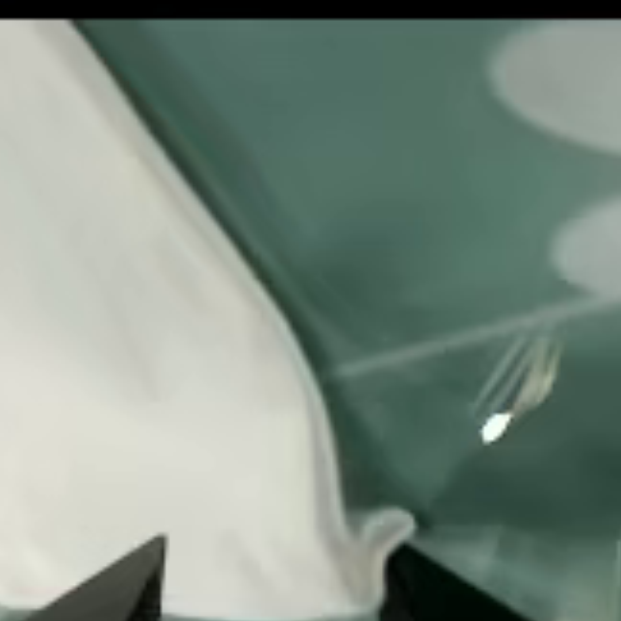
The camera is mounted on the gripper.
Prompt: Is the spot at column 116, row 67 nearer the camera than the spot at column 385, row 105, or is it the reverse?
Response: the spot at column 385, row 105

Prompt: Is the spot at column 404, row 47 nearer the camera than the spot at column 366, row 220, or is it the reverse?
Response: the spot at column 404, row 47

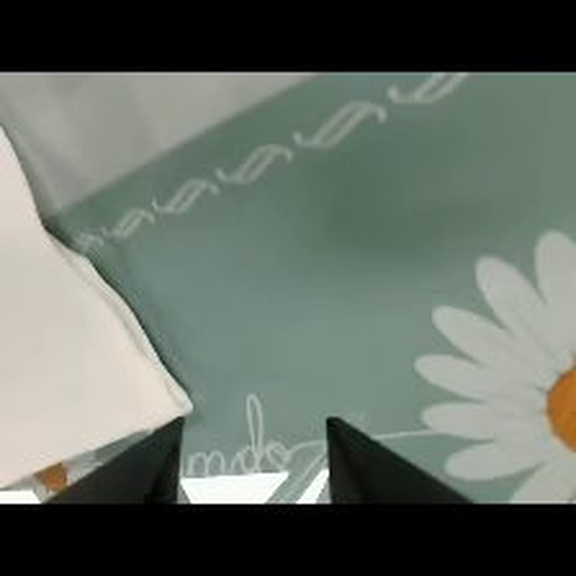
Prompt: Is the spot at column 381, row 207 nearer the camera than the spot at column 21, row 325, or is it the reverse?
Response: the spot at column 381, row 207

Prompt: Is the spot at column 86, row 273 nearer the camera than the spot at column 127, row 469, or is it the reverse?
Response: the spot at column 127, row 469

